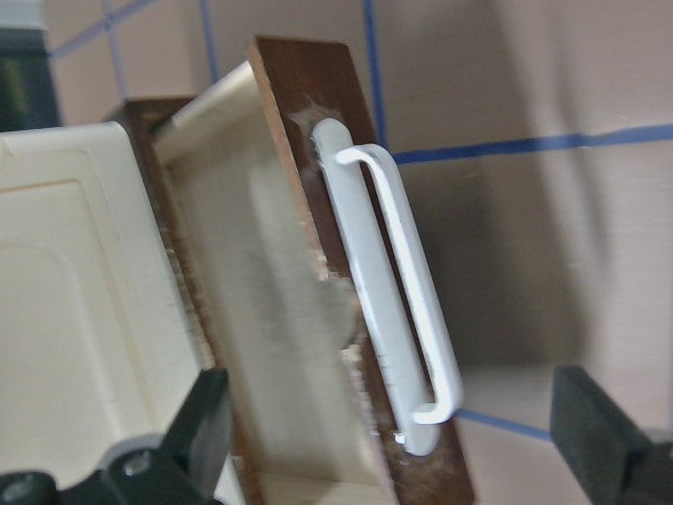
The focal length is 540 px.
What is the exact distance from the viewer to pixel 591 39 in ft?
1.08

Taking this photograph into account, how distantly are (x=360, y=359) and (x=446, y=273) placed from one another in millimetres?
188

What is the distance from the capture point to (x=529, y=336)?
417mm

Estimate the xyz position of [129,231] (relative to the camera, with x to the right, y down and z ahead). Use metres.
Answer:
(-0.129, -0.013, 0.338)

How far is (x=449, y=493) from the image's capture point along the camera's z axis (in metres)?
0.32

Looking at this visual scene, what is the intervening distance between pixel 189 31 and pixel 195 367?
406mm

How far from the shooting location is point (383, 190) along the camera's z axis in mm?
281

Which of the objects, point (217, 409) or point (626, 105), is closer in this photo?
point (217, 409)

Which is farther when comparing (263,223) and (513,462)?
(513,462)

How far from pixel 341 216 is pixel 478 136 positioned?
16.6 centimetres

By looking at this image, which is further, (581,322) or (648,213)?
(581,322)

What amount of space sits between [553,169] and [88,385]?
32.6 centimetres

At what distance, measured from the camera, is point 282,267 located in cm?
38.3

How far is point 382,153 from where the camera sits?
0.930 ft

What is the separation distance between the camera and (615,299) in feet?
1.20

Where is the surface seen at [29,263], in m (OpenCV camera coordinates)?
(-0.169, 0.006, 0.298)

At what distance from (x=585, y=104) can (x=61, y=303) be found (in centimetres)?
34.3

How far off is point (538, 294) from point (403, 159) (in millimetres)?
154

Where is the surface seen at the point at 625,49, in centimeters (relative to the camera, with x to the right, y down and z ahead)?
(17.6, -12.3, 31.8)

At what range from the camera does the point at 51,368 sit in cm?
29.7

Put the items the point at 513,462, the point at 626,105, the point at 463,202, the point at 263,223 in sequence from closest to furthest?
1. the point at 626,105
2. the point at 263,223
3. the point at 463,202
4. the point at 513,462

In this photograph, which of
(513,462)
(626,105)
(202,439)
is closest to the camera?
(202,439)

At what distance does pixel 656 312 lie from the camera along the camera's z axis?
349 mm
